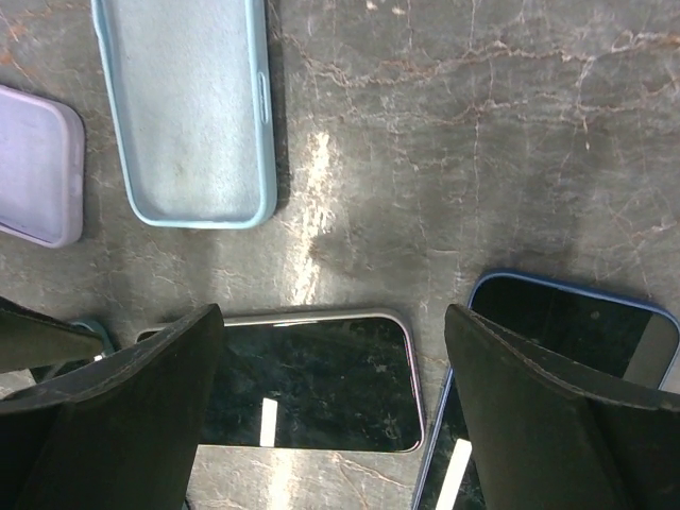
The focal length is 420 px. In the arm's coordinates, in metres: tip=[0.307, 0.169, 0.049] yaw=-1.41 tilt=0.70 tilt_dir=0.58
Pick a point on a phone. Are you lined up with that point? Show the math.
Phone: at (322, 379)
Spot straight below the gripper: (359, 284)
Offset right in the image: about -0.016 m
Offset up in the image: about -0.047 m
Image right, in the arm's axes = (cos(yaw), sin(yaw)) = (cos(-1.41), sin(-1.41)) = (0.160, -0.987)
Image up, in the arm's axes = (-sin(yaw), cos(yaw)) = (0.987, 0.160)
Move = offset right * image right + offset up * image up = -0.016 * (0.160, -0.987) + (-0.047) * (0.987, 0.160) = (-0.049, 0.008) m
New position = tip + move = (0.307, 0.169) + (-0.049, 0.008) = (0.258, 0.177) m
Length of the move = sqrt((-0.049)^2 + 0.008^2) = 0.050 m
Lined up (within 0.02 m)? 0.050 >= 0.02, so no
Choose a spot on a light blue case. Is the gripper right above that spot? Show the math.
Light blue case: at (187, 71)
Spot straight below the gripper: (359, 284)
Offset right in the image: about -0.076 m
Offset up in the image: about 0.090 m
Image right, in the arm's axes = (cos(yaw), sin(yaw)) = (cos(-1.41), sin(-1.41)) = (0.160, -0.987)
Image up, in the arm's axes = (-sin(yaw), cos(yaw)) = (0.987, 0.160)
Move = offset right * image right + offset up * image up = -0.076 * (0.160, -0.987) + 0.090 * (0.987, 0.160) = (0.077, 0.089) m
New position = tip + move = (0.307, 0.169) + (0.077, 0.089) = (0.384, 0.258) m
Length of the move = sqrt(0.077^2 + 0.089^2) = 0.118 m
Lined up (within 0.02 m)? 0.118 >= 0.02, so no
